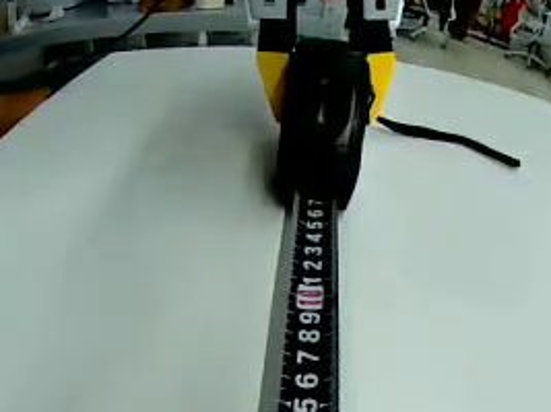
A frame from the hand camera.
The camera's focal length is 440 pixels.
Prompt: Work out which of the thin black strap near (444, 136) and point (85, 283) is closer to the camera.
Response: point (85, 283)

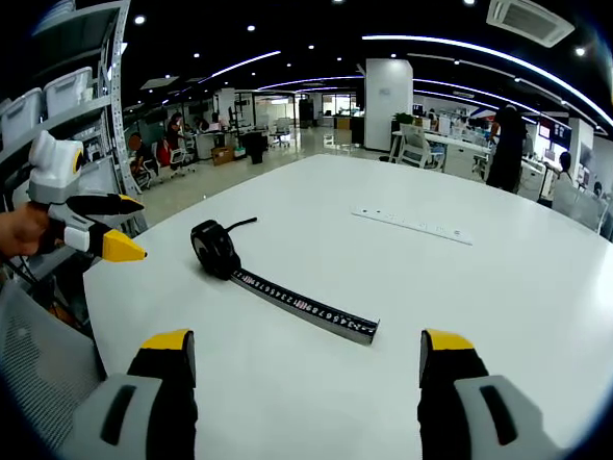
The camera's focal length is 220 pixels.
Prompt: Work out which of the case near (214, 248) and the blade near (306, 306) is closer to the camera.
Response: blade

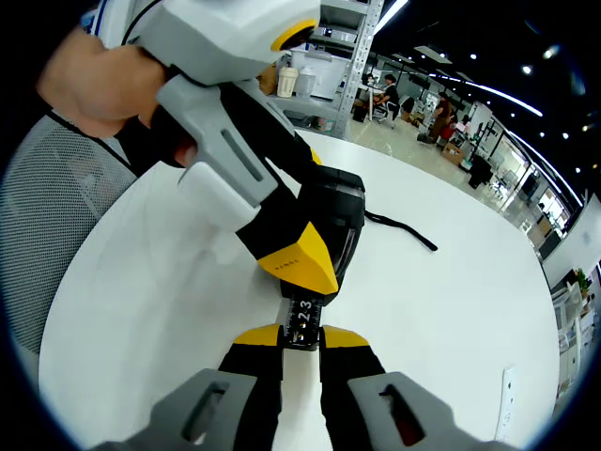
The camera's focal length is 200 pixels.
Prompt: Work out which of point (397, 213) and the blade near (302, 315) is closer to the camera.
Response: blade near (302, 315)

